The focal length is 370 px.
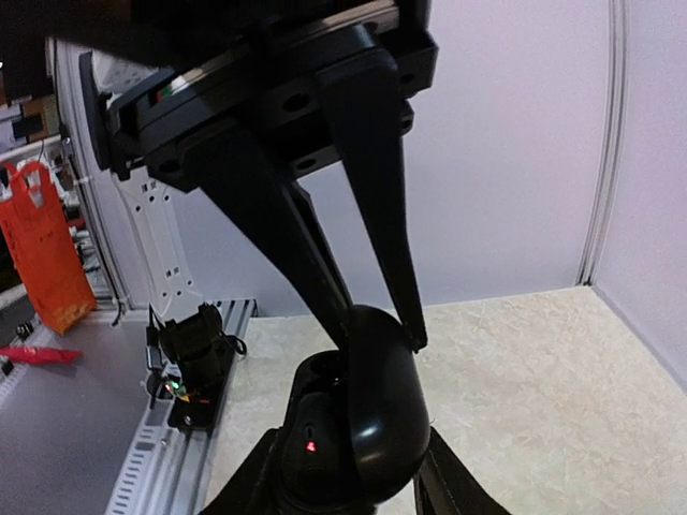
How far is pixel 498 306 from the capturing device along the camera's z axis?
2.105 feet

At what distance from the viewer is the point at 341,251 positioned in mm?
662

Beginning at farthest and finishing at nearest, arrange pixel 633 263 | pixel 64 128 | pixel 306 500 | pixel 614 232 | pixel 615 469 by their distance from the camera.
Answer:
pixel 614 232
pixel 633 263
pixel 64 128
pixel 615 469
pixel 306 500

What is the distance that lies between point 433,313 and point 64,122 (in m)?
0.77

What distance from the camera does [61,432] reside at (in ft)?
1.30

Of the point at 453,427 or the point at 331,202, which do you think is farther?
the point at 331,202

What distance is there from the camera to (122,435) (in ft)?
1.35

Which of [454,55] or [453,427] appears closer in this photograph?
[453,427]

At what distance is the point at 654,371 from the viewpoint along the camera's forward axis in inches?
16.92

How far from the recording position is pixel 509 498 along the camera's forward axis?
0.32 metres

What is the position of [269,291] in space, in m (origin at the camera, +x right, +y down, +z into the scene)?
(-0.149, 0.070, 0.714)

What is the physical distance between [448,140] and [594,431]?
502mm

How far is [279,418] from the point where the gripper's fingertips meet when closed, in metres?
0.41

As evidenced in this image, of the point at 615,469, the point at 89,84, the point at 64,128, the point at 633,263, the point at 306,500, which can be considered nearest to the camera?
the point at 306,500

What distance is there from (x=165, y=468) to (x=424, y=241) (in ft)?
1.83

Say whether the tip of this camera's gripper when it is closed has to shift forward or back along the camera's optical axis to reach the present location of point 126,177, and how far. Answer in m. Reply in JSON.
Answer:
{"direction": "forward", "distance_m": 0.223}

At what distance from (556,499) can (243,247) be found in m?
0.64

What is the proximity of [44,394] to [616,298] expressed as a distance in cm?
111.0

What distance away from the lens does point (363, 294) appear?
70.4 centimetres

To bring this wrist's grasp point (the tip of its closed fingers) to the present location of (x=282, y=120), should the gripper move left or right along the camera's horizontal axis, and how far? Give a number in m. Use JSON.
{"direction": "left", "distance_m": 0.019}

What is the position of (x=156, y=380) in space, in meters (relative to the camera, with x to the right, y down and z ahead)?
(-0.299, 0.196, 0.504)

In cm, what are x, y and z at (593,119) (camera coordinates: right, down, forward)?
(47.8, -26.3, 56.1)

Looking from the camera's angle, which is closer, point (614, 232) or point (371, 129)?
point (371, 129)

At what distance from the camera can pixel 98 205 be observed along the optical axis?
0.60 metres

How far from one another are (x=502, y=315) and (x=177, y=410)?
1.830 ft

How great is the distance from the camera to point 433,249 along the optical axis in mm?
672

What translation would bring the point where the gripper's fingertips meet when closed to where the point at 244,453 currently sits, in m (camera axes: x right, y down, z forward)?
(-0.128, 0.195, 0.310)
